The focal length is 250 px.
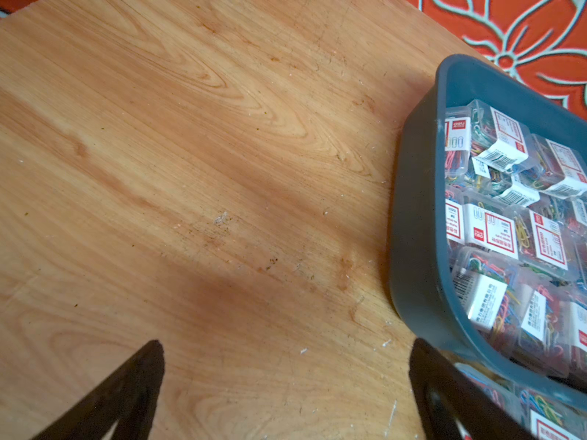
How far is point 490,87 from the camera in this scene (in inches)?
9.71

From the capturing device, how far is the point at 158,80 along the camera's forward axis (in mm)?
205

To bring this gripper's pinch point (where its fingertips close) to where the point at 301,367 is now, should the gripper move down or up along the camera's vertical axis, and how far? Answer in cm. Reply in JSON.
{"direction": "down", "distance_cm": 4.5}

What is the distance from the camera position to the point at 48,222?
0.491 feet

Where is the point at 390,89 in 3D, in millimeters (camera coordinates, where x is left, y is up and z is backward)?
(-116, 148, -298)

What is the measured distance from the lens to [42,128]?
0.165 metres

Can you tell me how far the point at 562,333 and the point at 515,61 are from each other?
422 mm

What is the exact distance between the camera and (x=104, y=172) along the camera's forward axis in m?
0.169

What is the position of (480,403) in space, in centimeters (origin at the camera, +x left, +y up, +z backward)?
(-4.9, -4.6, -6.8)

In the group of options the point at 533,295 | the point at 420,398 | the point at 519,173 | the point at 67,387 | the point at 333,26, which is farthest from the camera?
the point at 333,26

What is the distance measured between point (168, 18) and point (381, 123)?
23.8 centimetres

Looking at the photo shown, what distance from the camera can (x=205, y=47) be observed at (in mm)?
233

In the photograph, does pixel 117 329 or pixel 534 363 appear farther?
pixel 534 363

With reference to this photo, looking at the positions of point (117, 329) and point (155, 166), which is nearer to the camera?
point (117, 329)

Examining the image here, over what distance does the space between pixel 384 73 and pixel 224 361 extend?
1.091 ft

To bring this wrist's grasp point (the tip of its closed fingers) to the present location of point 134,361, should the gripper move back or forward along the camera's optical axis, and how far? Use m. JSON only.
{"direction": "back", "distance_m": 0.017}

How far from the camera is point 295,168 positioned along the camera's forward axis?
21.9 centimetres

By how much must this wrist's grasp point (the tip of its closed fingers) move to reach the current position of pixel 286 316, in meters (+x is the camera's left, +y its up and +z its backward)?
(0.002, -0.016, -0.079)

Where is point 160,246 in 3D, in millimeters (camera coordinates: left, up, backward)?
(90, -17, -165)

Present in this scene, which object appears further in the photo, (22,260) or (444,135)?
(444,135)

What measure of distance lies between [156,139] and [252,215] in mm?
94

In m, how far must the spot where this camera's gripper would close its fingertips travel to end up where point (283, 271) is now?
0.090

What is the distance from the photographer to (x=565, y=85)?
41.7 cm

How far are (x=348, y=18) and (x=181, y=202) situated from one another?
12.53 inches

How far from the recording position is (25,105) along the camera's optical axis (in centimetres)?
16.7

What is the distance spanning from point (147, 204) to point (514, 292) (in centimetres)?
27.5

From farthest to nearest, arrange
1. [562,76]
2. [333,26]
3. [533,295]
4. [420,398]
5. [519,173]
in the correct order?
1. [562,76]
2. [333,26]
3. [519,173]
4. [533,295]
5. [420,398]
